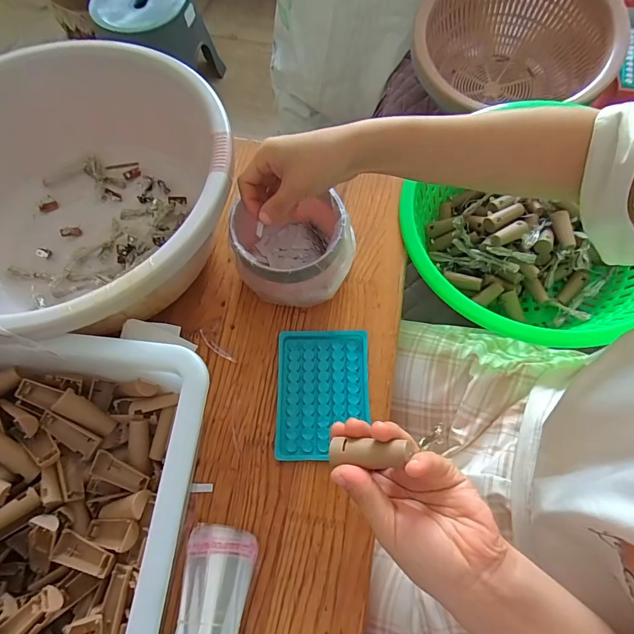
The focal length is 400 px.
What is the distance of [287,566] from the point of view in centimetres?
35.9

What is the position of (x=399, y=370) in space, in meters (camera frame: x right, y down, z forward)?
(0.097, 0.063, 0.468)

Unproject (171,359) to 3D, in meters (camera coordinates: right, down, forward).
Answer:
(-0.112, 0.032, 0.305)

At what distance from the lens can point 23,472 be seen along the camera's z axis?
313 millimetres

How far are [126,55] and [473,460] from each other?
0.559 meters

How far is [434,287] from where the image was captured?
0.454 metres

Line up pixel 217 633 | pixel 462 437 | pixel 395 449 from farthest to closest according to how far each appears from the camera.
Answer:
1. pixel 462 437
2. pixel 217 633
3. pixel 395 449

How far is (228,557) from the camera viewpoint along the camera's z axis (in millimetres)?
359

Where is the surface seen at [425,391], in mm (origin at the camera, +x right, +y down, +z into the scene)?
(123, 84, 450)

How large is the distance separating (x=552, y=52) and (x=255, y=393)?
0.729 meters

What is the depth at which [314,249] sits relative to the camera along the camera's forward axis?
0.459m

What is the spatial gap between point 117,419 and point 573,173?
0.433 metres

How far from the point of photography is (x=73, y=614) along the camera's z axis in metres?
0.296

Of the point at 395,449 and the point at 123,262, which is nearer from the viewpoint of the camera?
the point at 395,449

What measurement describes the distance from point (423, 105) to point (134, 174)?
0.499 metres

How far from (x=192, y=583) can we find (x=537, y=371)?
397 mm

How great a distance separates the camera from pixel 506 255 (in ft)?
1.627

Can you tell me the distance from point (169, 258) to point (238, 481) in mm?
222

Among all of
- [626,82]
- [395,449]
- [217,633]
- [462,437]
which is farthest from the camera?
[626,82]

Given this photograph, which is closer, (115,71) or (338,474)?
(338,474)

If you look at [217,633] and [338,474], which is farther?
[217,633]

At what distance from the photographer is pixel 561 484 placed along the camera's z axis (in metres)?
0.298

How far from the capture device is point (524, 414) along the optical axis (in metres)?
0.404
